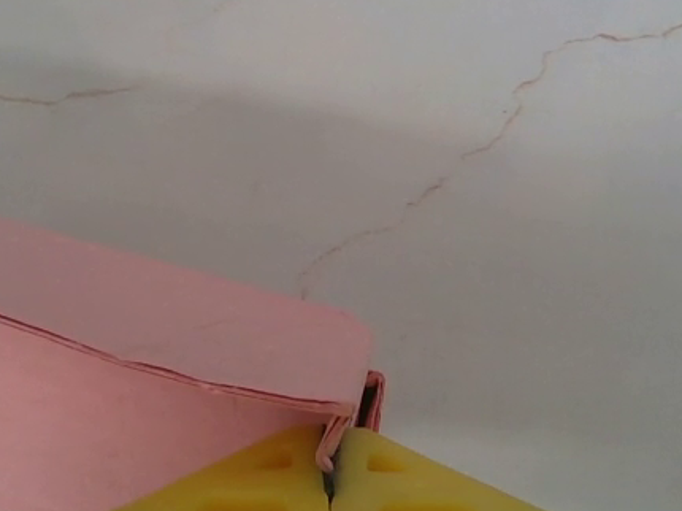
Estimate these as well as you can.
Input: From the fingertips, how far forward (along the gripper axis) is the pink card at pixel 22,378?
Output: Looks like 0.017 meters.
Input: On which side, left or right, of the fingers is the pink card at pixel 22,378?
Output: From what I can see, left.
